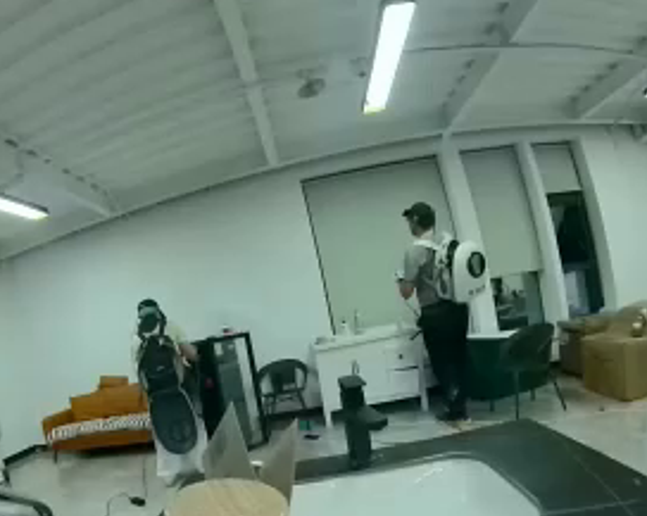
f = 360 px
Does point (424, 412) lie beyond 4 m of the camera? Answer yes or no.
Answer: no
Looking at this photo, is point (265, 238) or point (424, 234) farther from where the picture was taken?
Answer: point (265, 238)
what depth is point (300, 393) at
Answer: 3.36 m
Taking depth into account, what's the distance between point (300, 393) and point (424, 412)?
Answer: 1.19 m
